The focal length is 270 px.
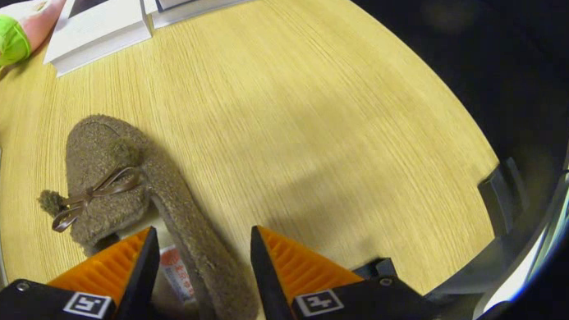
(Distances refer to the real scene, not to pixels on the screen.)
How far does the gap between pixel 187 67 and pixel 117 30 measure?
4.75 inches

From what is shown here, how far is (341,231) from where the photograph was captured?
0.197 metres

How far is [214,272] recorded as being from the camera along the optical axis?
0.437 feet

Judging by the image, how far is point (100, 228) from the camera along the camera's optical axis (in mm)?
131

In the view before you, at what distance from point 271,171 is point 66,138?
0.750 ft

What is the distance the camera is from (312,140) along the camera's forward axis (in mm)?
232

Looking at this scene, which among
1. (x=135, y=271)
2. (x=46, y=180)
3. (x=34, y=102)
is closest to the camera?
(x=135, y=271)

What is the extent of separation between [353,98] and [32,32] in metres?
0.507

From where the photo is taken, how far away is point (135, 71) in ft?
0.883

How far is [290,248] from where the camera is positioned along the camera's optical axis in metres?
0.128

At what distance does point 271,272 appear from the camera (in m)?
0.107

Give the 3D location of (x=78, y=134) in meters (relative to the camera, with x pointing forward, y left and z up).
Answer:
(0.169, 0.163, 0.018)

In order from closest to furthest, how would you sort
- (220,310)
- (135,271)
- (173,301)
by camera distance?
(135,271)
(220,310)
(173,301)

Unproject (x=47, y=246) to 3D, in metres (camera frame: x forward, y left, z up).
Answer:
(0.171, 0.212, -0.111)

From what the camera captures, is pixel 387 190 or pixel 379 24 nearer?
pixel 387 190

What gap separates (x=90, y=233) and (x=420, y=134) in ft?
0.921

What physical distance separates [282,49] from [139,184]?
23.0cm

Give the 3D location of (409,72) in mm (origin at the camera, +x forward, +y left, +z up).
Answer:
(272, -150, 103)

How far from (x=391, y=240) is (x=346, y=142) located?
0.335 feet

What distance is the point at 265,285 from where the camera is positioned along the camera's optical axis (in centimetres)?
10.2

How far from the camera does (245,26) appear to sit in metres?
0.305

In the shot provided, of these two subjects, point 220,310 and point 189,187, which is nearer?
point 220,310

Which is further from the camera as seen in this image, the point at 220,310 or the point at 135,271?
the point at 220,310
